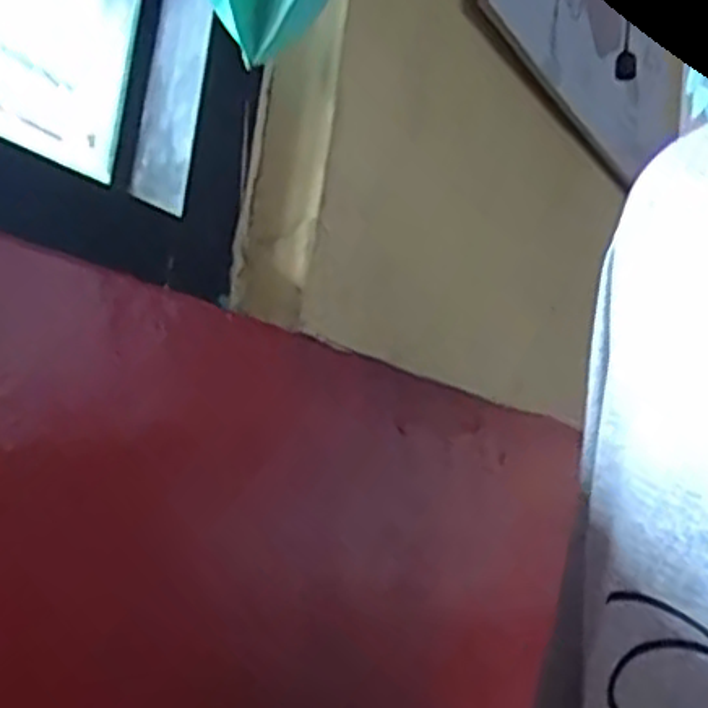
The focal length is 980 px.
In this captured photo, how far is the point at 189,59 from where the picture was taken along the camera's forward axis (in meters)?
0.39

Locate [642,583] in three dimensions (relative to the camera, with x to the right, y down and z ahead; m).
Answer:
(0.073, 0.058, 0.248)

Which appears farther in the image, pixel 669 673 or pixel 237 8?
pixel 237 8

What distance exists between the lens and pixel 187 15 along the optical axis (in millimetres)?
400

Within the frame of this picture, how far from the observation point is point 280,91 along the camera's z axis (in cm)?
42.0

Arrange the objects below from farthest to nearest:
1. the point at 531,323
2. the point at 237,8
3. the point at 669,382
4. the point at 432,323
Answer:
the point at 531,323 > the point at 432,323 > the point at 237,8 > the point at 669,382

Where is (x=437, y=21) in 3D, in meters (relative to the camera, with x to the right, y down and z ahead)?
(0.043, -0.171, 0.497)

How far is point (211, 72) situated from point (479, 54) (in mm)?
209

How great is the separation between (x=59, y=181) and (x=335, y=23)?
13.7 centimetres

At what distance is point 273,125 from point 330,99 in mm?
30

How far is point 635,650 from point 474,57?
383 millimetres

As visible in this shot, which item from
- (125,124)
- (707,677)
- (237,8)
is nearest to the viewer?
(707,677)

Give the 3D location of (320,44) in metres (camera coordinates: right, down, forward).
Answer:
(-0.014, -0.133, 0.415)

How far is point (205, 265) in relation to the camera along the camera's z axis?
1.295 feet

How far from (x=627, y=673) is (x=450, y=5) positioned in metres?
0.37

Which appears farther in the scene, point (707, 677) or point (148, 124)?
point (148, 124)

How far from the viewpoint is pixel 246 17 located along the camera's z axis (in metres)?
0.36

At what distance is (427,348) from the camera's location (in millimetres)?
491

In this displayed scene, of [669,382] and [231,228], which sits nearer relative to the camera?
[669,382]

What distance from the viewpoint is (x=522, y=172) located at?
23.98 inches

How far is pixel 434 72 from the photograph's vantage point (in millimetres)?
497

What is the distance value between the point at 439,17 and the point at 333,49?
0.11 metres

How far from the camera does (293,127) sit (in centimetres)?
41.8
